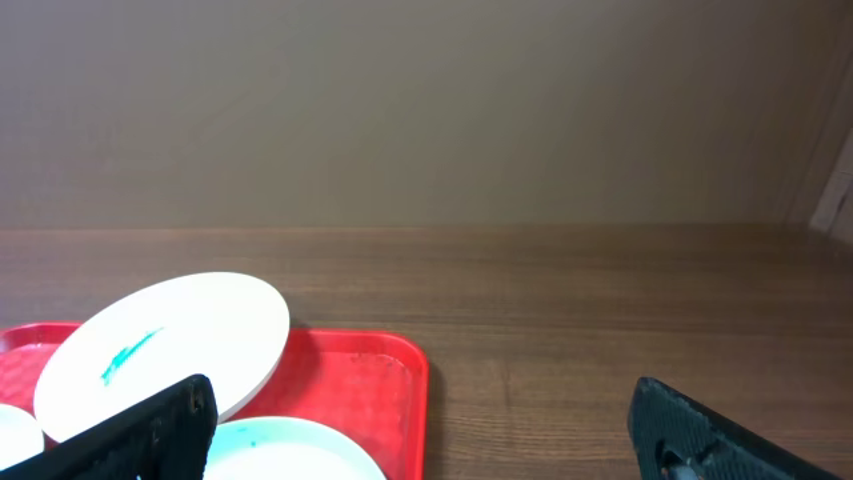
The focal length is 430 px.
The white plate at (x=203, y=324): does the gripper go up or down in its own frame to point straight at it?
down
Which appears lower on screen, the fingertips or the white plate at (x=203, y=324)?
the fingertips
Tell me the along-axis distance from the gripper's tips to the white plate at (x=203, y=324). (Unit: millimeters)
256 millimetres
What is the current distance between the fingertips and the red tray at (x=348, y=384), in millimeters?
275 millimetres
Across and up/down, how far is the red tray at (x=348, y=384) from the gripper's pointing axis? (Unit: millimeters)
61 millimetres left, 182 millimetres down
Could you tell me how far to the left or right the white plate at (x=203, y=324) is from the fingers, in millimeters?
205 millimetres left
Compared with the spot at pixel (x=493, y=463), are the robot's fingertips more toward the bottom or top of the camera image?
top
